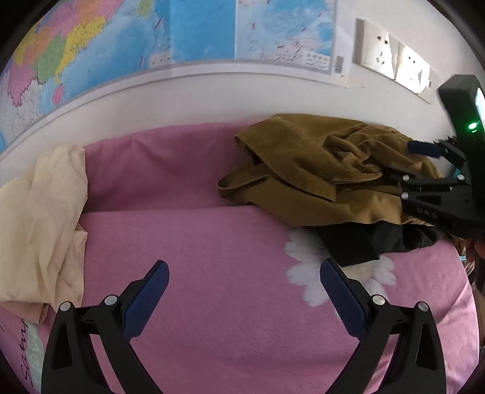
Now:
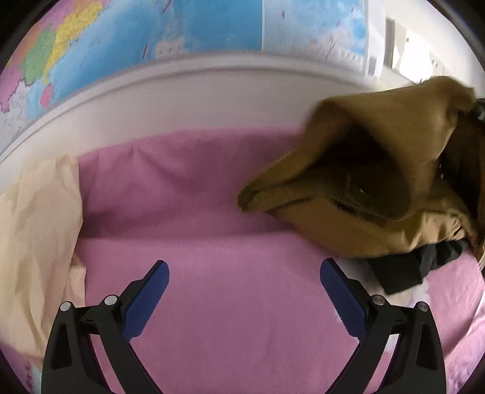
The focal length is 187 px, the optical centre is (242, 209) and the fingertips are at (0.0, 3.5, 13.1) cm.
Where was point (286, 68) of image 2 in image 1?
[256, 71]
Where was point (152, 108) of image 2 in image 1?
[147, 107]
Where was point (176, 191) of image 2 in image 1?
[165, 174]
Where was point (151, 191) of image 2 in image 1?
[144, 174]
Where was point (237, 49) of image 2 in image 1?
[214, 59]
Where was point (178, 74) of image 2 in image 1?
[168, 79]
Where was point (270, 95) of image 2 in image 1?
[242, 94]
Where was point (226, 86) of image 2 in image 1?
[206, 89]
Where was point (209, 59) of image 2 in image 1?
[192, 67]
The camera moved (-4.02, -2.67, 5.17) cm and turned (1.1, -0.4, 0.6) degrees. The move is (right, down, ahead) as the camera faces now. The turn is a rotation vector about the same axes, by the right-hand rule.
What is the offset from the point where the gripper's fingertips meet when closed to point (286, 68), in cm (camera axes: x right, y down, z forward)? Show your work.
Same point in image 1: (256, 71)
Lens distortion: too large to triangulate
Depth ≈ 21.3 cm
Right of the camera ≈ 6.6 cm
Down from the camera ≈ -20.9 cm
From the fingertips = (right, down, depth) - fingertips = (6.6, -20.9, 21.3) - (0.0, 3.5, 13.1) = (6.6, -24.4, 8.2) cm
Between the fingers? no
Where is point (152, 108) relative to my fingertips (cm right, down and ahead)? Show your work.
Same point in image 1: (147, 107)
Lens distortion: too large to triangulate
Depth ≈ 23.8 cm
Right of the camera ≈ -14.2 cm
Down from the camera ≈ -15.9 cm
From the fingertips = (right, down, depth) - fingertips = (-14.2, -15.9, 23.8) - (0.0, 3.5, 13.1) = (-14.2, -19.4, 10.7) cm
Between the fingers? no
